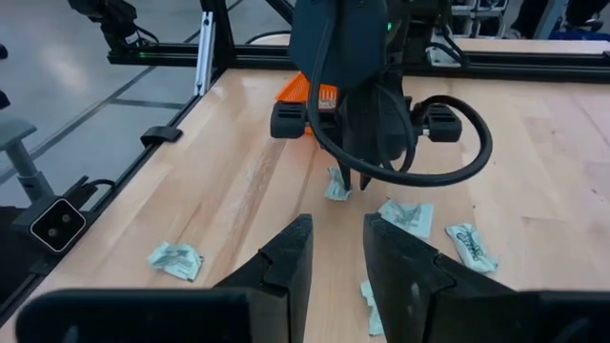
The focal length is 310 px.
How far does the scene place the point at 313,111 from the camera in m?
0.200

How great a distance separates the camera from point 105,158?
177.2 centimetres

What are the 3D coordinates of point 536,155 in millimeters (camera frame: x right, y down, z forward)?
(288, -25, 387)

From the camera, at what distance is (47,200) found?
30.7 cm

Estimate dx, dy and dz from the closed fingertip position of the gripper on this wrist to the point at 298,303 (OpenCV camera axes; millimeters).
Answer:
(-13, 11, -39)

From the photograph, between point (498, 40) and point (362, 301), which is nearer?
point (362, 301)

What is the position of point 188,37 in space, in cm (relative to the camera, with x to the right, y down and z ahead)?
(-110.5, -127.5, 284.6)

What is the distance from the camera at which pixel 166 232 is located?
1.095ft

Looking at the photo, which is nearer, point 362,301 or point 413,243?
point 413,243

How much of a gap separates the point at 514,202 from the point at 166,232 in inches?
15.00

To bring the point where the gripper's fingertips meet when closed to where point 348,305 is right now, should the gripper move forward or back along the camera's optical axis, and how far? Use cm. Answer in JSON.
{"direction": "forward", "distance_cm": 15.7}

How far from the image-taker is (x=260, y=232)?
1.071 ft

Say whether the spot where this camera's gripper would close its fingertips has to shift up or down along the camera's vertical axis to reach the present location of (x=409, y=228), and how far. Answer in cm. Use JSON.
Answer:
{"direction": "down", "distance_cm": 3.6}

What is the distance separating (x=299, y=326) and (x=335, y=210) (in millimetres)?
270

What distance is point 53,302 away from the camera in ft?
0.116

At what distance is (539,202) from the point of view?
0.334m

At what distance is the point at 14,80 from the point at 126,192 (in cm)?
327.1

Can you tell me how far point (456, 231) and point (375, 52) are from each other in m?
0.211

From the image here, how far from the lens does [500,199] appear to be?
0.340 m

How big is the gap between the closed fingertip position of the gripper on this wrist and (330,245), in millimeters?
209

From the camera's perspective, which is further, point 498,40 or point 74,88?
point 74,88

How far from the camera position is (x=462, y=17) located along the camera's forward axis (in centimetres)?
188.4

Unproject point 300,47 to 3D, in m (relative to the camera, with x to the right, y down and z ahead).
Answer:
(-0.004, -0.081, 0.194)

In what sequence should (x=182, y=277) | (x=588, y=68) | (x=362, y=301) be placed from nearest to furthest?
(x=362, y=301) → (x=182, y=277) → (x=588, y=68)

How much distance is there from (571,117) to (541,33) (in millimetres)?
2293

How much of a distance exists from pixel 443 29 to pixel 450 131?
1.094ft

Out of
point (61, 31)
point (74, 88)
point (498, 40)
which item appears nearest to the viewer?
point (498, 40)
